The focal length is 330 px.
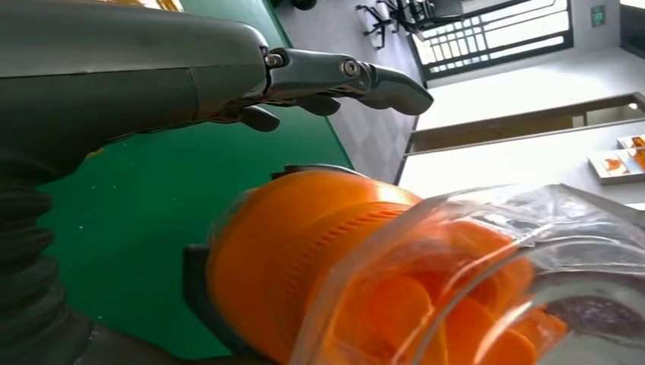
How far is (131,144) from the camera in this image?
29.4 cm
